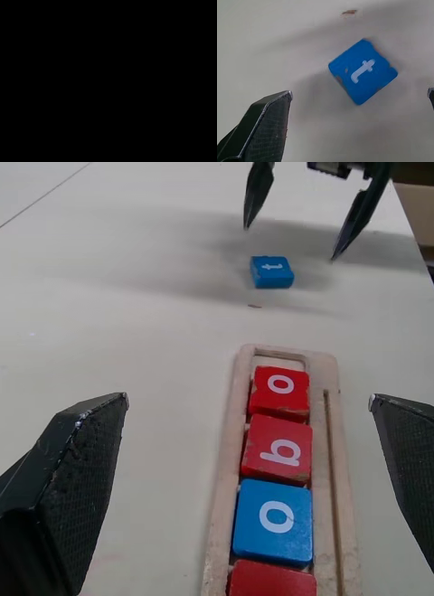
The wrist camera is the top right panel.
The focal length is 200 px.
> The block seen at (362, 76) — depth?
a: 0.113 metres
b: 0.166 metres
a
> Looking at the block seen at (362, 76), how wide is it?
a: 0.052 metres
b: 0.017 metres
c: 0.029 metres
c
